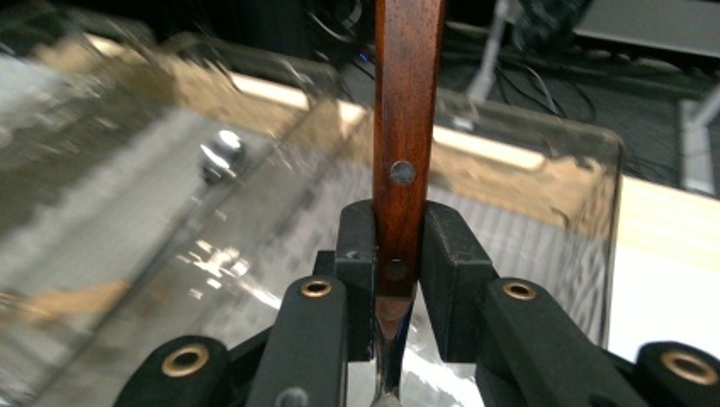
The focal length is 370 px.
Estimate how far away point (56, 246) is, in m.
0.273
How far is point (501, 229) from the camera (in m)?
0.269
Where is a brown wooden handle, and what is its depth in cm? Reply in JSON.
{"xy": [408, 21], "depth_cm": 7.4}
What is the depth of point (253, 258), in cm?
24.9
